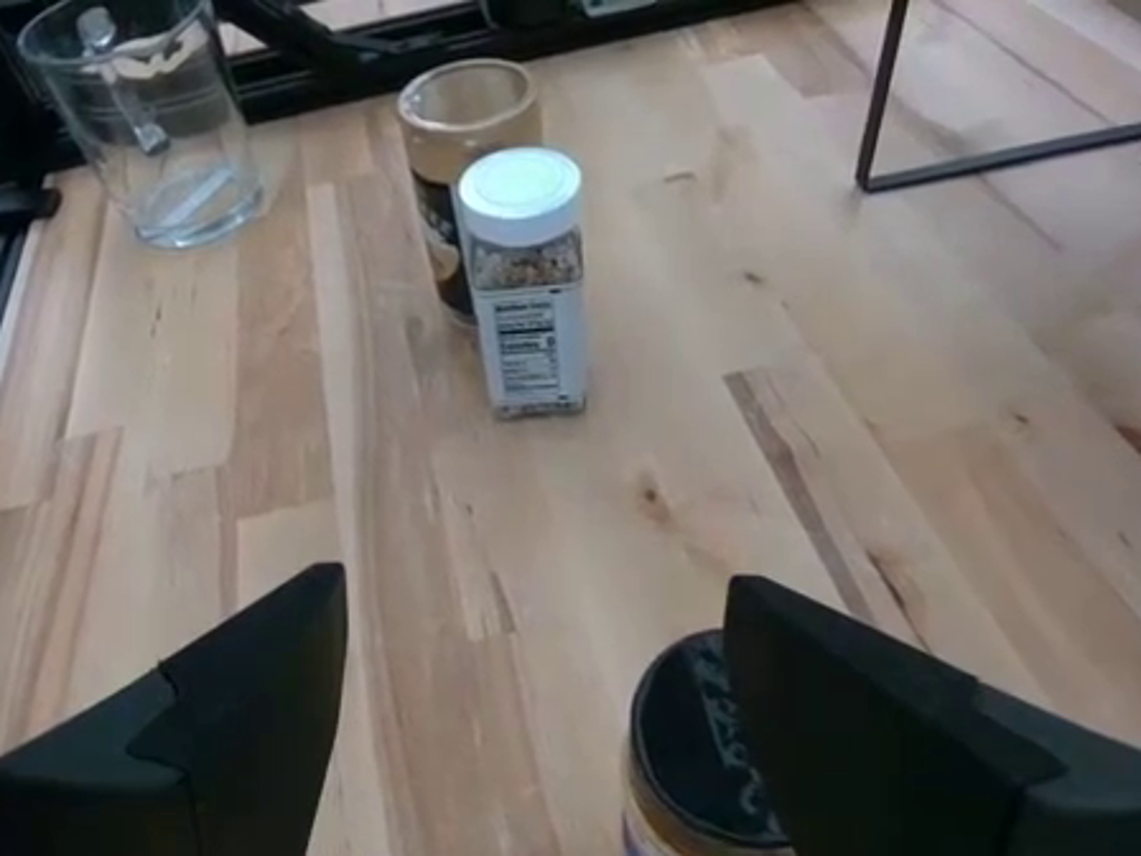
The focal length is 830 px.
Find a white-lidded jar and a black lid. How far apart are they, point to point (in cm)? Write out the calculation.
White-lidded jar: pixel (520, 182), depth ≈ 29.7 cm
Black lid: pixel (691, 752), depth ≈ 16.2 cm
Difference in the image plane ≈ 16.0 cm
Depth difference = 29.7 - 16.2 = 13.5 cm
Distance = √(difference in the image plane² + depth difference²) = √(16.0² + 13.5²) = 20.9 cm
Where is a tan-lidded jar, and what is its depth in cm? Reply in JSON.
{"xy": [469, 105], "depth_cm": 34.9}
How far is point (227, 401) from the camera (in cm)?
40.6
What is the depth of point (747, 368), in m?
0.371
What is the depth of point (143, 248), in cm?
50.2
